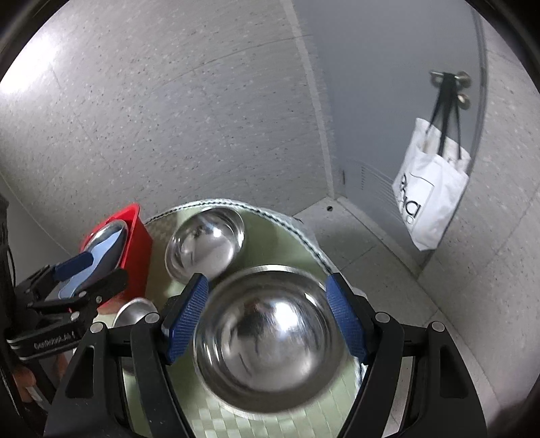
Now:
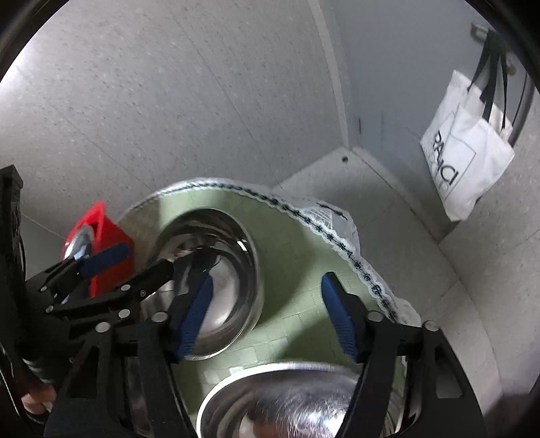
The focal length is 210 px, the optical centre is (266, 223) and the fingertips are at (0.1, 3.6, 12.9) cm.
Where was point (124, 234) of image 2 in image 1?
[147, 234]
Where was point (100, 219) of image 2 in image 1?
[134, 217]
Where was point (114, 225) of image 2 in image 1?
[142, 225]
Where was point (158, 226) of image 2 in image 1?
[174, 230]
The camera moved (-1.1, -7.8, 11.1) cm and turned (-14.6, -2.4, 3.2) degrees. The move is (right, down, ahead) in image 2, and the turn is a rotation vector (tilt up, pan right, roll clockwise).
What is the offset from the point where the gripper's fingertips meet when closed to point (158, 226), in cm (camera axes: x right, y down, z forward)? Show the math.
Same point in image 1: (174, 230)
Lens distortion: small
With the camera's turn undone = (174, 230) rotated by (14.6, 2.4, -3.2) degrees = (182, 181)
Disparity in y = 181 - 226 = -45 px
Pixels from centre = 181 - 223 = -42 px
Depth = (focal length * move down - pixels from centre * move ahead) / disparity = (210 * (-7.8) - (-42) * 11.1) / (-45) = (-1638 - (-466.2)) / (-45) = -1171.8 / (-45) = 26.0 cm
Right of the camera ≈ -14.9 cm
Down from the camera ≈ 0.5 cm
Offset = (right, down, depth) - fingertips = (-14.9, 0.5, 26.0) - (0.1, 3.6, 12.9) = (-15.0, -3.1, 13.1) cm
Would closing now pinch that exact spot? no
